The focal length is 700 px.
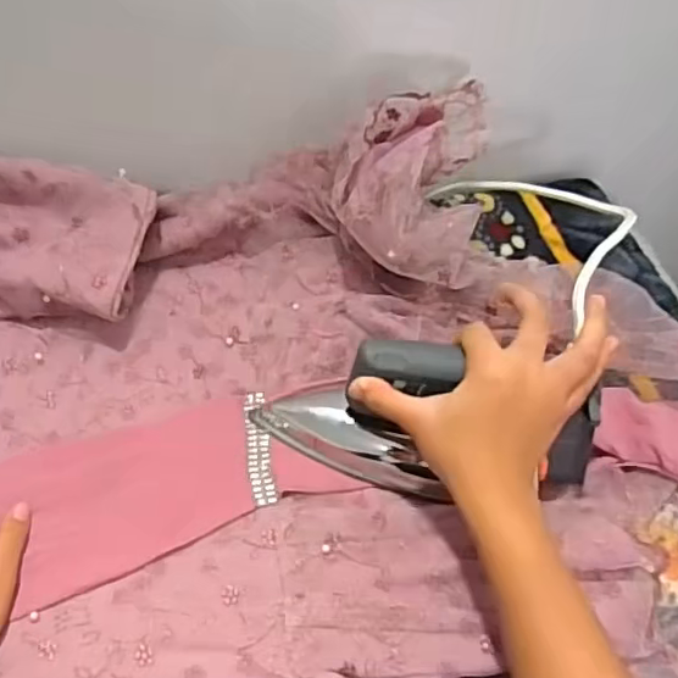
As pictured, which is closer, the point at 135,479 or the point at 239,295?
the point at 135,479

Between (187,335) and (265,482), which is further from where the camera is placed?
(187,335)

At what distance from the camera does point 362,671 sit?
40.8cm

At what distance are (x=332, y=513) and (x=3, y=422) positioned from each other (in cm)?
24.3

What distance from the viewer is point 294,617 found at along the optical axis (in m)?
0.420

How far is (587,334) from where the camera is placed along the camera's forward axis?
0.433 meters

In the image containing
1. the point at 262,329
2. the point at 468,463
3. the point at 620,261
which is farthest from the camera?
the point at 620,261

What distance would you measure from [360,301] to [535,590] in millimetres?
252

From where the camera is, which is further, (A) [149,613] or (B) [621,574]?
(B) [621,574]

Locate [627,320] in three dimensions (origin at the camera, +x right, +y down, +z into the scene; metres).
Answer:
(0.214, -0.007, 0.552)

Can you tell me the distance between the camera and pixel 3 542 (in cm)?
41.7

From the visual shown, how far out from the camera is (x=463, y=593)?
440 millimetres

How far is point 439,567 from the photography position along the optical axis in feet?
1.453

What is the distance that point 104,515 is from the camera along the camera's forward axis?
1.531ft

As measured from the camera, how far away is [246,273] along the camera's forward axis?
58.5 centimetres

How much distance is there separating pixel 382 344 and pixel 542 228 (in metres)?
0.301

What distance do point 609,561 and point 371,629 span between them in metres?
0.159

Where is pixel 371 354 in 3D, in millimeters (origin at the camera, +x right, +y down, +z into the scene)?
(18, 14, 439)

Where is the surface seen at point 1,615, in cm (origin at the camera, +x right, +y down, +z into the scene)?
(-20.3, 16.8, 38.9)

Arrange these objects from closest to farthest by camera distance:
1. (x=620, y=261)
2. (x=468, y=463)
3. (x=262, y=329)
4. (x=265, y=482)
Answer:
(x=468, y=463)
(x=265, y=482)
(x=262, y=329)
(x=620, y=261)

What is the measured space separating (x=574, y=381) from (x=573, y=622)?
138 millimetres

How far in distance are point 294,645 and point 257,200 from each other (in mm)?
346

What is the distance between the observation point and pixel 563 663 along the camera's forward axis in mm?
354
